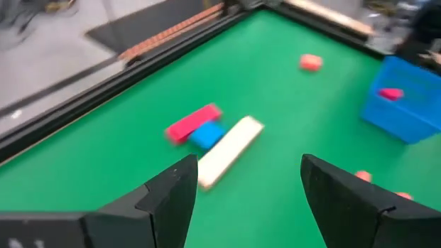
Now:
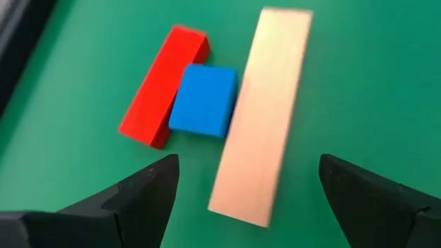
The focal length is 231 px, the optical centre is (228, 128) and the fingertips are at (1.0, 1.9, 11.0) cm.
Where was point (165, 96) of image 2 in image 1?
[192, 126]
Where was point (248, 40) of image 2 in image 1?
[236, 123]
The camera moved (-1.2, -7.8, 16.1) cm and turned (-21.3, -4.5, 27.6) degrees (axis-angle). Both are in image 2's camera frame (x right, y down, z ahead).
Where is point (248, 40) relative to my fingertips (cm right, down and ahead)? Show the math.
Same point in image 1: (236, 123)
Lens distortion: small, but the parallax is too slight for a reliable depth
Depth ≈ 15.1 cm
Right of the camera = (x − centre x) × depth / focal length = (248 − 228) × 15.1 / 231 = 1.3 cm
Down from the camera = (y − centre y) × depth / focal length = (40 − 128) × 15.1 / 231 = -5.8 cm
Offset = (right, down, depth) − fingertips = (1.3, -5.8, 15.1) − (1.0, 1.9, 11.0) = (0.3, -7.7, 4.1) cm
Between the fingers? no
